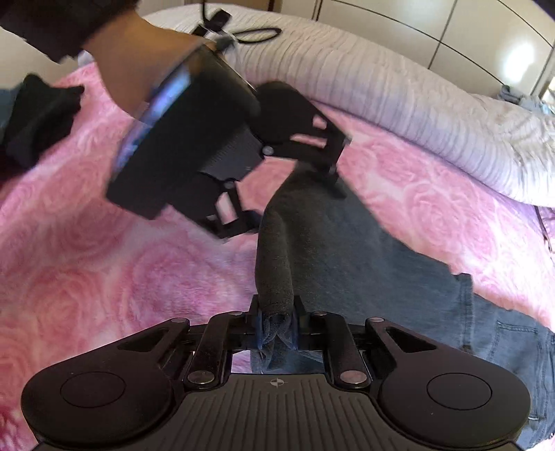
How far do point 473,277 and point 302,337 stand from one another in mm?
353

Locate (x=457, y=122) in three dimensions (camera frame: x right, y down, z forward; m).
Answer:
(0.405, -0.258, 0.402)

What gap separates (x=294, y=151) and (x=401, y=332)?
170 millimetres

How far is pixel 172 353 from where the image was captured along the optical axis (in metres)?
0.07

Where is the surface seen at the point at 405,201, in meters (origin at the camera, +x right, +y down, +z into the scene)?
(0.207, -0.062, 0.352)

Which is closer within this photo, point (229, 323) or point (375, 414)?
point (375, 414)

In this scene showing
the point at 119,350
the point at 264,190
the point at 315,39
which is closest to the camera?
the point at 119,350

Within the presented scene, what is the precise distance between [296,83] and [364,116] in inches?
6.29

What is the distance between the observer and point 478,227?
13.99 inches

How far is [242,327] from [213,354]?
0.083 feet

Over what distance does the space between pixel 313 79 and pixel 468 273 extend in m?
0.47

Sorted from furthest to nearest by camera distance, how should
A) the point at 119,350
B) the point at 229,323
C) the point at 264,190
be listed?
the point at 264,190
the point at 229,323
the point at 119,350

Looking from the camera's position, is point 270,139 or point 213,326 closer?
point 213,326

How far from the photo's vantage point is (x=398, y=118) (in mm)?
448

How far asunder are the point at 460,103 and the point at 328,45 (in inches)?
12.78

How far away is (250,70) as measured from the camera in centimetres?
48.3

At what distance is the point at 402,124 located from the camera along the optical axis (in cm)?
45.1

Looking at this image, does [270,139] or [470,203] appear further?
[470,203]

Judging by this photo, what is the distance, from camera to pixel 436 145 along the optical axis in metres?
0.44

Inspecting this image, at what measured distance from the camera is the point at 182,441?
37mm

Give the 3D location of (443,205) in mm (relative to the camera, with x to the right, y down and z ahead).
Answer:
(297, -63, 365)

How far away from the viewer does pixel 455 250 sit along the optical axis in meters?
0.32

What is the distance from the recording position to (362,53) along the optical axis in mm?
432
